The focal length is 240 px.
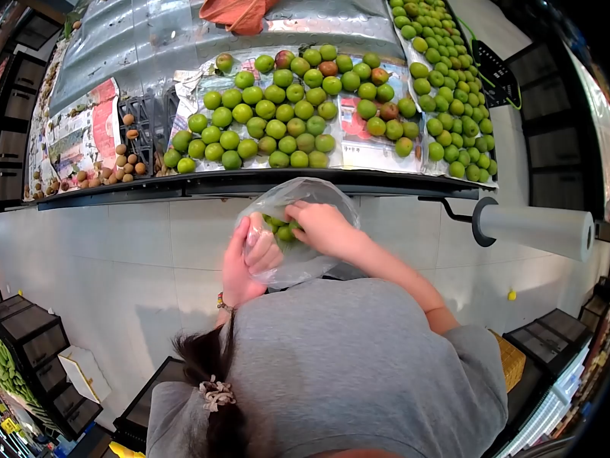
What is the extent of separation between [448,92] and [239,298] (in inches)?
22.27

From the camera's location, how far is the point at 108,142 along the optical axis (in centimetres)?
38.7

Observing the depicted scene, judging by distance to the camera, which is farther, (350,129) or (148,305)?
(148,305)

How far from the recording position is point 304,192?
1.312 ft

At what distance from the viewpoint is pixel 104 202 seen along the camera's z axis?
51.6cm

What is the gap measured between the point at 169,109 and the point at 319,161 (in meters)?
0.335

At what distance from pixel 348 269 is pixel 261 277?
190 millimetres

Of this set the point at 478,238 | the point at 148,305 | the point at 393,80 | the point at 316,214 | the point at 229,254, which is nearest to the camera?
the point at 229,254

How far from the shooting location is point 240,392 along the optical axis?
161 millimetres

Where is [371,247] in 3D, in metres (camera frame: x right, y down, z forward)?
(0.097, 0.027, 0.333)

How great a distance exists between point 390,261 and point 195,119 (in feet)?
1.382

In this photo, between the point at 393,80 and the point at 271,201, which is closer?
the point at 271,201

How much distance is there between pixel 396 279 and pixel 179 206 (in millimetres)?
1452

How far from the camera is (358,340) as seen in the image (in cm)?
18.9

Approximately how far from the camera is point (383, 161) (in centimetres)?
41.7

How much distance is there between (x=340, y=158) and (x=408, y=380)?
1.192 feet

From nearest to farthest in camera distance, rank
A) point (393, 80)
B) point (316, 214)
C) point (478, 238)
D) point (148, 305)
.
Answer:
point (316, 214)
point (393, 80)
point (478, 238)
point (148, 305)

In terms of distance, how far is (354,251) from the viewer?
332 mm

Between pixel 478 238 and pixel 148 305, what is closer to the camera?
pixel 478 238

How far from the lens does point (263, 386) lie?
0.164 metres

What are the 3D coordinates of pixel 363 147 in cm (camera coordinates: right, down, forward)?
(11.2, -15.2, 41.4)

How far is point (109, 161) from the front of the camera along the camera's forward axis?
403 mm

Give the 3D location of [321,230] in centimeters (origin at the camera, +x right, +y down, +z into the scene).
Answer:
(2.4, 0.3, 34.6)
